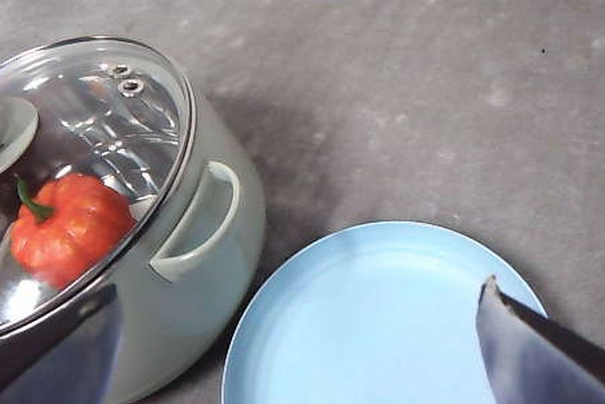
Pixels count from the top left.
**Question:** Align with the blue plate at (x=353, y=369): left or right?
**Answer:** Right.

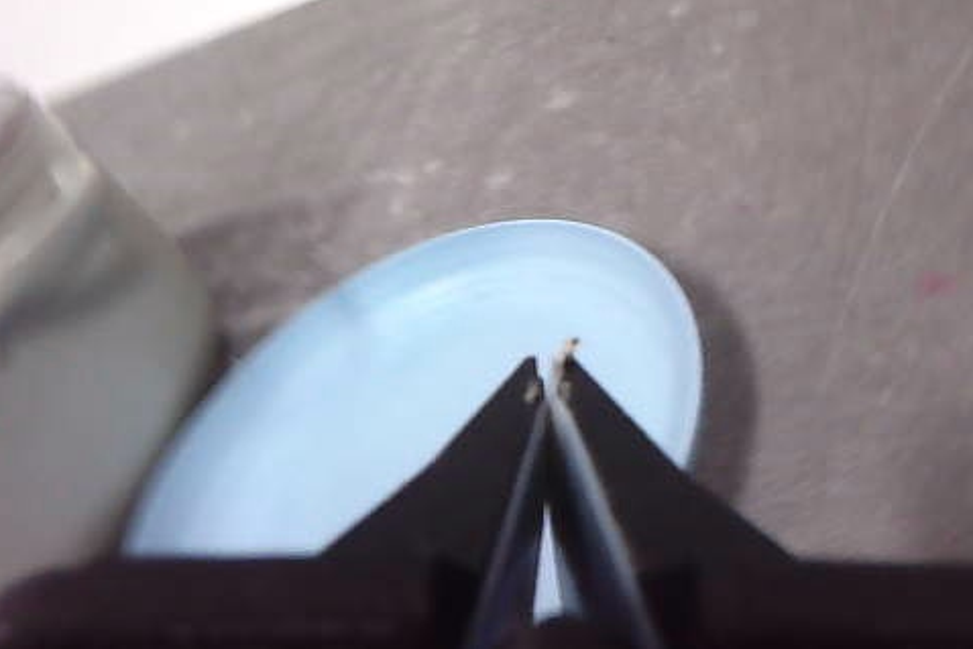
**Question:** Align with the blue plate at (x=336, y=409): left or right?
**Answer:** Left.

